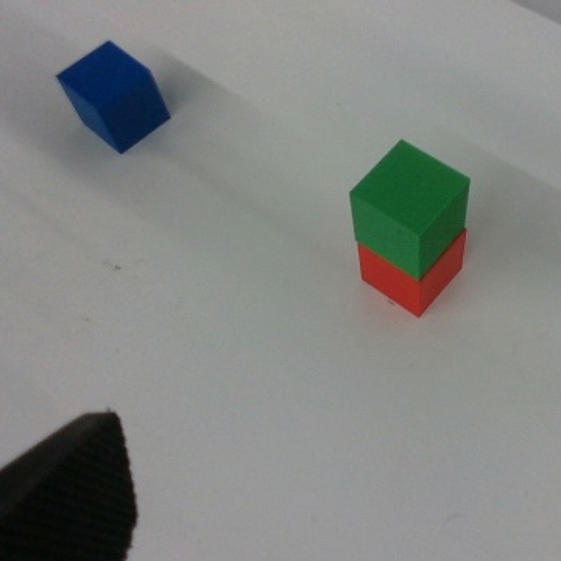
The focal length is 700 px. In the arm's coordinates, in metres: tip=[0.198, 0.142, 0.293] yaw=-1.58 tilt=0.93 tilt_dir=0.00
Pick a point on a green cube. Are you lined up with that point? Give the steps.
Green cube: at (409, 195)
Where the gripper would land, going straight down: below the picture
Gap right in the picture ≈ 0.009 m
Gap up in the picture ≈ 0.223 m
Picture right, in the arm's axes = (cos(yaw), sin(yaw)) = (cos(-1.58), sin(-1.58)) = (-0.009, -1.000)
Picture up, in the arm's axes = (-sin(yaw), cos(yaw)) = (1.000, -0.009)
Move = gap right × picture right + gap up × picture up = 0.009 × (-0.009, -1.000) + 0.223 × (1.000, -0.009) = (0.223, -0.011) m
Goal = tip + move = (0.198, 0.142) + (0.223, -0.011) = (0.421, 0.131) m
Distance to move = √(0.223² + (-0.011)²) = 0.223 m
Lined up (within 0.02 m)? 0.223 ≥ 0.02, so no
